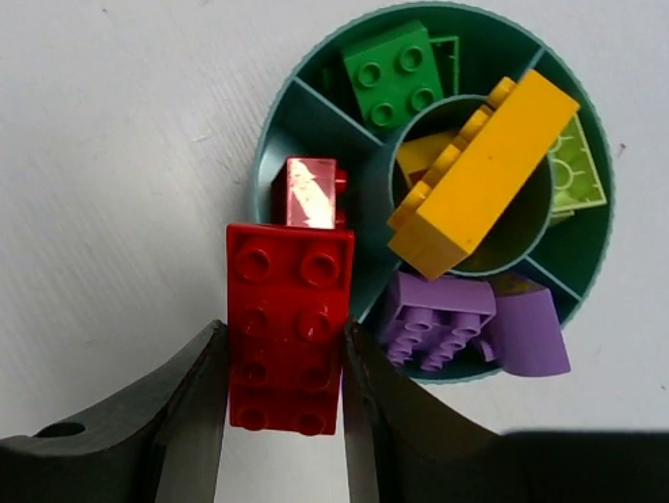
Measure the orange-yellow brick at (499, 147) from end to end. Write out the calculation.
Actual size ≈ 6.9 cm
Edge pixels: (409, 262), (550, 83)
Size in pixels = √((550 − 409)² + (262 − 83)²) = 228 px
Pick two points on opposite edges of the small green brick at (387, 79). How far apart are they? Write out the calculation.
Actual size ≈ 3.2 cm
Edge pixels: (353, 91), (435, 64)
Size in pixels = √((435 − 353)² + (91 − 64)²) = 86 px
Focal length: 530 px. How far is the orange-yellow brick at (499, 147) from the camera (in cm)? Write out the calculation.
Depth = focal length × actual size / size in pixels = 530 × 6.9 / 228 = 16.0 cm
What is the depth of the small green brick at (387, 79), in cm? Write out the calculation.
Depth = focal length × actual size / size in pixels = 530 × 3.2 / 86 = 19.7 cm
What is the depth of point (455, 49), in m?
0.21
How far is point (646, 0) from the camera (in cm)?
32.2
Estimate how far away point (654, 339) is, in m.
0.33
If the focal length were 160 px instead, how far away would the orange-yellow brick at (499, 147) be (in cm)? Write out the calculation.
Depth = focal length × actual size / size in pixels = 160 × 6.9 / 228 = 4.8 cm
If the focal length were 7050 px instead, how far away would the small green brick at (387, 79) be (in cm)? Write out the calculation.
Depth = focal length × actual size / size in pixels = 7050 × 3.2 / 86 = 262.3 cm
